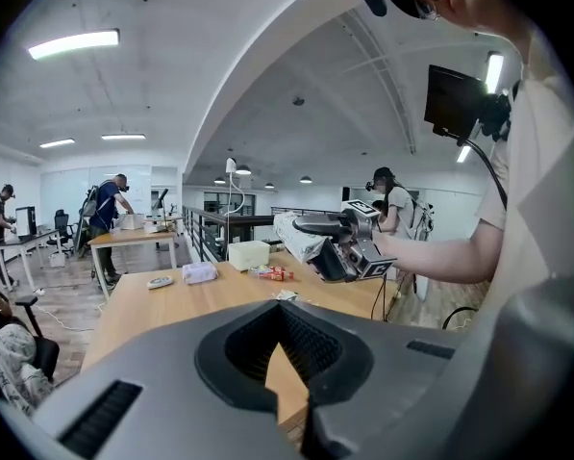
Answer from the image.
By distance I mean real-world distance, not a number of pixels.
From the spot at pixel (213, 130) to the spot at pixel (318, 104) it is 2.26 m.
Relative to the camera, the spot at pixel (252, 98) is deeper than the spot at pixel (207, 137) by 0.43 m.
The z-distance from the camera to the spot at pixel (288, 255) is 1.03 m.
